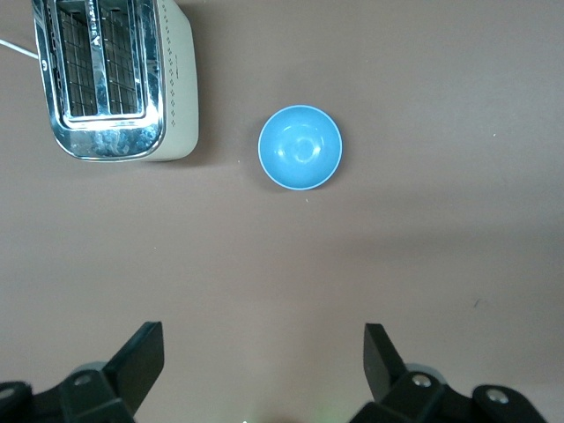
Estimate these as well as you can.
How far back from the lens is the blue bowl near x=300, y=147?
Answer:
58.2 centimeters
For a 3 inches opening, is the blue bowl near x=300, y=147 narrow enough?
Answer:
no
